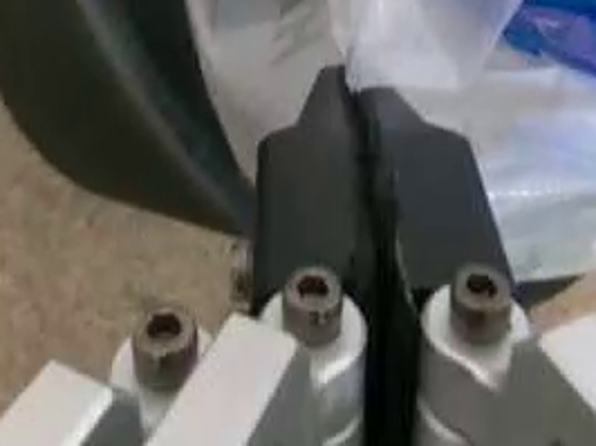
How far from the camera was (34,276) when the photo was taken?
425mm

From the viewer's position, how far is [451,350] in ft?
0.31

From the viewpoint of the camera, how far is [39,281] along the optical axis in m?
0.43

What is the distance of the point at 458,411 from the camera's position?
0.10m

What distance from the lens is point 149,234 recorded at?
464 mm

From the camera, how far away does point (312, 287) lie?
10.2 centimetres

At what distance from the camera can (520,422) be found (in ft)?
0.29

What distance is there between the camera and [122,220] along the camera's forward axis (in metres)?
0.45
